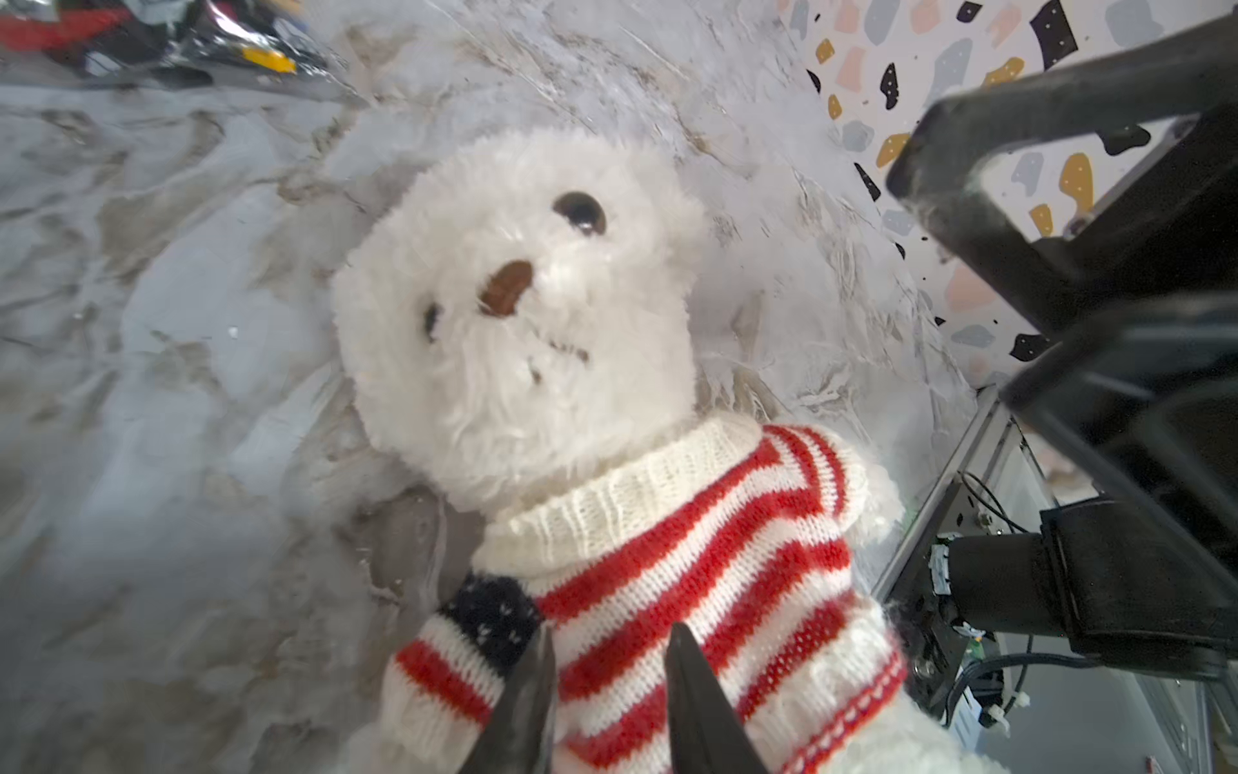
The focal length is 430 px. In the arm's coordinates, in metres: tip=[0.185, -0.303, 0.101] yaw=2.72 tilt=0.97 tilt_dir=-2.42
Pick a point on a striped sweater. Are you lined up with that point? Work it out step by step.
Striped sweater: at (703, 536)
Spot straight below the gripper: (578, 653)
Gap right in the image: about 0.028 m
Gap up in the image: about 0.026 m
Image right, in the arm's axes = (cos(yaw), sin(yaw)) = (cos(2.72), sin(2.72)) = (-0.912, 0.409)
Image up, in the arm's axes = (-sin(yaw), cos(yaw)) = (-0.409, -0.912)
Move = gap right * image right + gap up * image up = 0.028 * (-0.912, 0.409) + 0.026 * (-0.409, -0.912) = (-0.036, -0.012) m
New position = tip + move = (0.185, -0.303) + (-0.036, -0.012) = (0.149, -0.315) m
Distance to move = sqrt((-0.036)^2 + (-0.012)^2) = 0.038 m
Lined up (within 0.02 m)? 0.038 >= 0.02, so no
